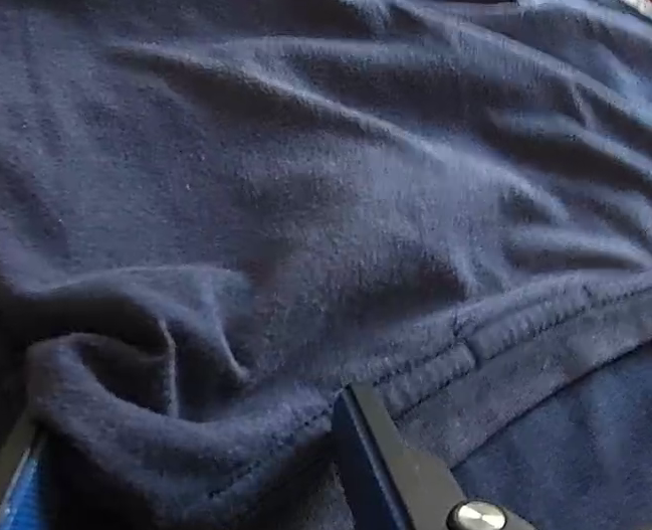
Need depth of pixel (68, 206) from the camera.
13.9 cm or so.
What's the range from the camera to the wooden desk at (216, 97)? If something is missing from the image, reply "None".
None
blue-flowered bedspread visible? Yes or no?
No
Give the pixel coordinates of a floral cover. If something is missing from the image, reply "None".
None
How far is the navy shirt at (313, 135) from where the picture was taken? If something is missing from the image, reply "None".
Close to 17.5 cm.
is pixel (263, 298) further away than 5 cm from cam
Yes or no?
Yes
